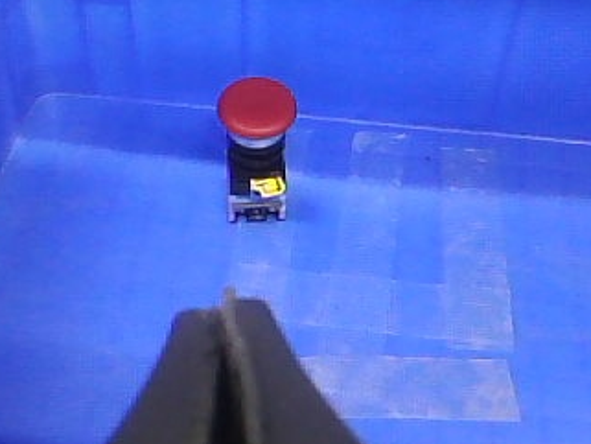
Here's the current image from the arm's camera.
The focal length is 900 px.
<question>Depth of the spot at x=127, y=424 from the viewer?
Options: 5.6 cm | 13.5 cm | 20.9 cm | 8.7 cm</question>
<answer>8.7 cm</answer>
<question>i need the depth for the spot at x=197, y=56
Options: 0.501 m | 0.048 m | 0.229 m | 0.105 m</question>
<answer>0.501 m</answer>
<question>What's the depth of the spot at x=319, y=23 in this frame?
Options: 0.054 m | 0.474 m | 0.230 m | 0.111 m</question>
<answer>0.474 m</answer>
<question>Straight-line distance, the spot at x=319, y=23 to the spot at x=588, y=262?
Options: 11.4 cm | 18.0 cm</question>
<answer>18.0 cm</answer>
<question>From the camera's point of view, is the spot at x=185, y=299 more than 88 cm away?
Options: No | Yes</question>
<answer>No</answer>
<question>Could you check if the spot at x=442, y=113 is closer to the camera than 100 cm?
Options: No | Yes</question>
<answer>Yes</answer>
